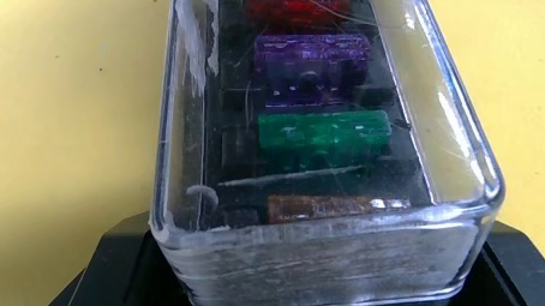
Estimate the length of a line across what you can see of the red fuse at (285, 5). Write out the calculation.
Physical span ≈ 2.0 cm
Endpoints: (246, 5), (348, 5)
Apparent span = 348 - 246 = 102 px
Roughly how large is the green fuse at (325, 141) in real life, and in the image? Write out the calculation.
Physical span ≈ 1.9 cm
Endpoints: (260, 144), (388, 139)
Apparent span = sqrt((388 - 260)^2 + (144 - 139)^2) = 128 px
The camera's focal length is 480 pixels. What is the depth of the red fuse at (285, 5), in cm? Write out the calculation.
Distance = focal length * physical span / apparent span = 480 * 2.0 / 102 = 9.4 cm
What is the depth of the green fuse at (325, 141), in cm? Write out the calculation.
Distance = focal length * physical span / apparent span = 480 * 1.9 / 128 = 7.1 cm
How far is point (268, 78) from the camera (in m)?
0.083
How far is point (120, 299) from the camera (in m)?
0.062
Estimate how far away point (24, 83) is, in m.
0.140
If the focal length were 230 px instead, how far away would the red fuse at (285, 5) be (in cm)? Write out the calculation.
Distance = focal length * physical span / apparent span = 230 * 2.0 / 102 = 4.5 cm
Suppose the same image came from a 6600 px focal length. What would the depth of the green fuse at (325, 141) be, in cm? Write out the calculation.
Distance = focal length * physical span / apparent span = 6600 * 1.9 / 128 = 98.0 cm
